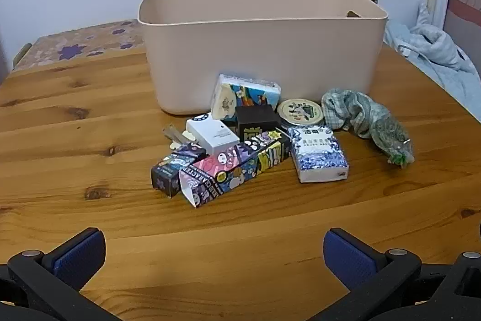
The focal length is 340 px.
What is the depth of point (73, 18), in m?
0.726
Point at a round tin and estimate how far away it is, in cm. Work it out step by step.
Location: (300, 112)
Opposite edges: (277, 112), (323, 112)
Size in the image = 323 - 277 = 46 px
Real size: about 5.2 cm
Depth = focal length * real size / size in the image = 340 * 5.2 / 46 = 38.4 cm
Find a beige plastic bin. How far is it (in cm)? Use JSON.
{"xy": [261, 47], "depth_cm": 34.1}
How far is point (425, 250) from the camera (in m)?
0.238
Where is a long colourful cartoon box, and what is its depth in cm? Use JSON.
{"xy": [238, 168], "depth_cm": 30.4}
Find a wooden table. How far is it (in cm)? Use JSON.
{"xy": [56, 134], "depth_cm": 39.8}
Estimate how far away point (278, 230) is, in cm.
27.1
